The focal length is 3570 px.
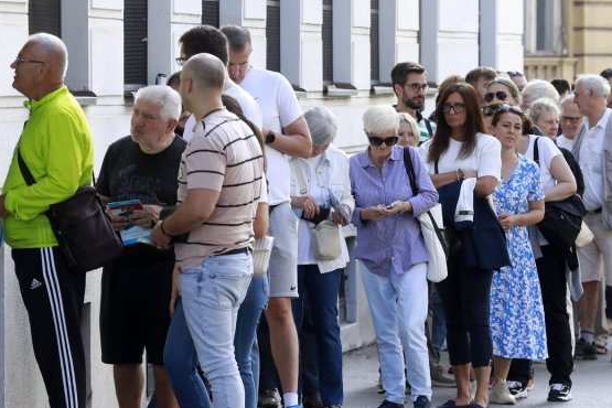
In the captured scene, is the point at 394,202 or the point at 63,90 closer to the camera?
the point at 63,90

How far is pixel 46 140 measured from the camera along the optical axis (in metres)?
15.9

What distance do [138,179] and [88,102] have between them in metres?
2.50

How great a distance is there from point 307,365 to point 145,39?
2.19 meters

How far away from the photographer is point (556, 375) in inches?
852

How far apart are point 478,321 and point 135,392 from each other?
3350mm

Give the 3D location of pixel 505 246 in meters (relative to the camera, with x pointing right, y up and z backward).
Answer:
(1.12, -0.24, -20.08)

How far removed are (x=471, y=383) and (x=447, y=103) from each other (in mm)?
2935

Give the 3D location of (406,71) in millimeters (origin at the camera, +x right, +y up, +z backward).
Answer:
(633, 838, -22501)

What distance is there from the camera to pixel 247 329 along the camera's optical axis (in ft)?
54.0

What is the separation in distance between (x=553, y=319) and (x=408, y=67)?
195 centimetres

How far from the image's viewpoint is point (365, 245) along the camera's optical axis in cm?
1986

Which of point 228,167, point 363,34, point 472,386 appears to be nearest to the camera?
point 228,167

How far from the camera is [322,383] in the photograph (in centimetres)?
1970

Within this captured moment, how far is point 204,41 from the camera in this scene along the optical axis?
54.5 feet

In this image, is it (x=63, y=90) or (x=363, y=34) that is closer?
(x=63, y=90)

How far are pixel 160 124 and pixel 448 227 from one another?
4357mm

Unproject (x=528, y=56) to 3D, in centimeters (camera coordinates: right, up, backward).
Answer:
(393, 260, -6295)

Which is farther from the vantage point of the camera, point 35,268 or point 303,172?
point 303,172

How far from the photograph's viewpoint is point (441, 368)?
23.3 meters

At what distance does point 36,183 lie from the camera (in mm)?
15822

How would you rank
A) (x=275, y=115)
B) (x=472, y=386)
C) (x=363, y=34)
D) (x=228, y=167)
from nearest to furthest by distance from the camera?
(x=228, y=167)
(x=275, y=115)
(x=472, y=386)
(x=363, y=34)

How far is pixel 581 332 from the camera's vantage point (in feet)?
85.4
